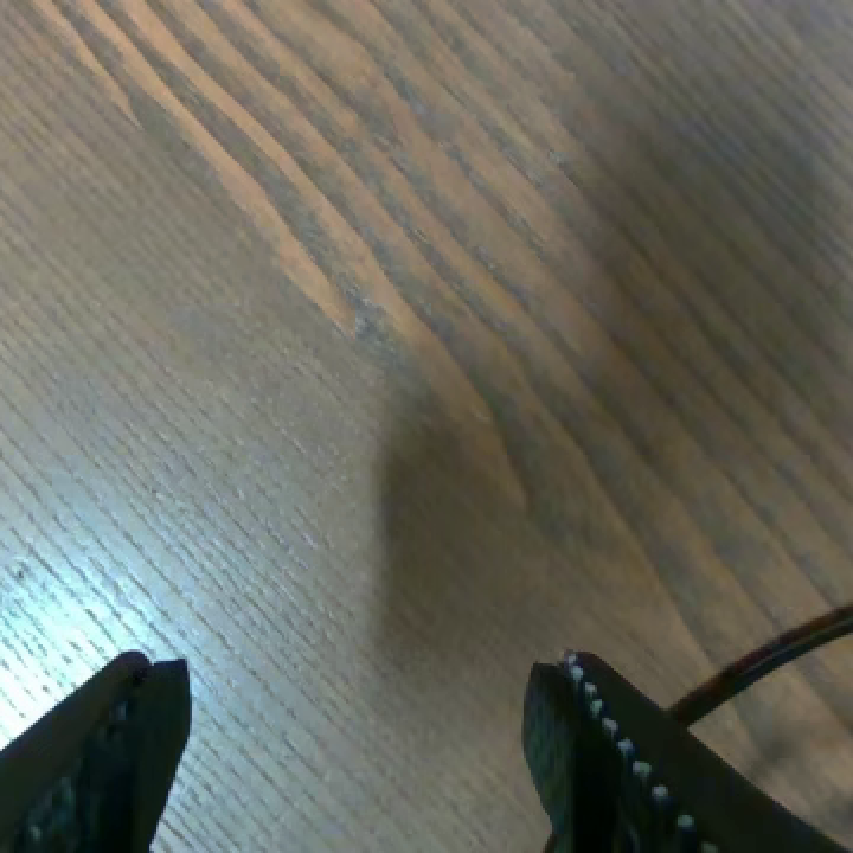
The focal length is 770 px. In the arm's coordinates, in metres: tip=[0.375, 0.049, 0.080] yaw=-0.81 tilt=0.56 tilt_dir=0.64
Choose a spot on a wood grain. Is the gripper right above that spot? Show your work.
Wood grain: pixel (358, 347)
Where the gripper would land: (329, 603)
Gap right in the image ≈ 0.006 m
Gap up in the image ≈ 0.062 m
Image right, in the arm's axes = (cos(yaw), sin(yaw)) = (cos(-0.81), sin(-0.81)) = (0.689, -0.724)
Image up, in the arm's axes = (-sin(yaw), cos(yaw)) = (0.724, 0.689)
Move = gap right * image right + gap up * image up = 0.006 * (0.689, -0.724) + 0.062 * (0.724, 0.689) = (0.049, 0.038) m
Target = tip + move = (0.375, 0.049) + (0.049, 0.038) = (0.424, 0.087) m
Distance to move = sqrt(0.049^2 + 0.038^2) = 0.062 m
Lined up (within 0.02 m)? 0.062 >= 0.02, so no
